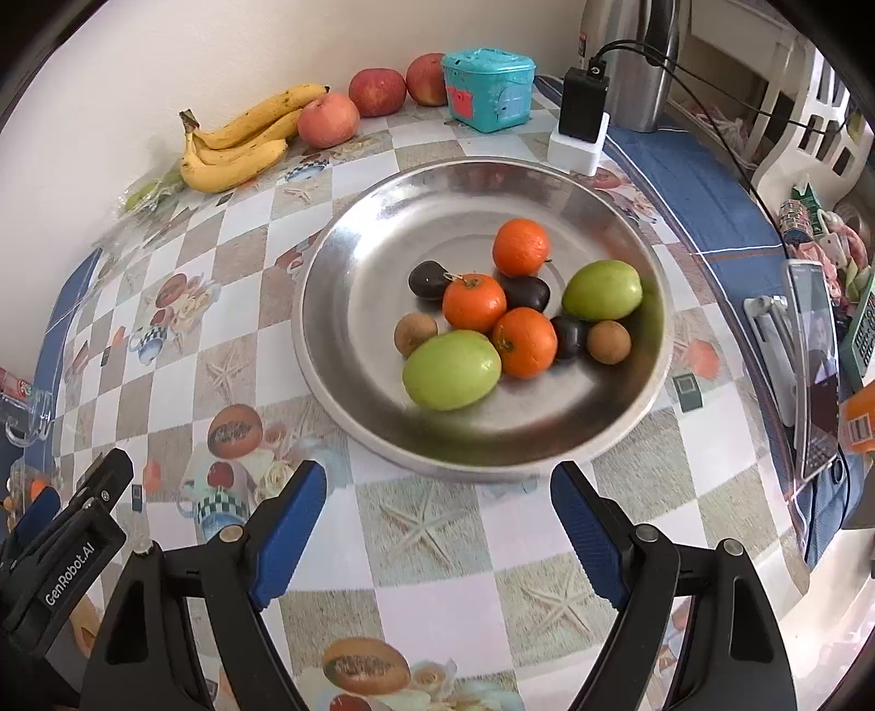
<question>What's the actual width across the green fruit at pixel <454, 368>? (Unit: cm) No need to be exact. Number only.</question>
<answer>5</answer>
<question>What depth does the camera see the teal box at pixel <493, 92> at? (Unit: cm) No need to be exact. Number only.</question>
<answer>24</answer>
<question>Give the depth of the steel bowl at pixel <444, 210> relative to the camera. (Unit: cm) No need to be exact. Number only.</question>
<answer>24</answer>
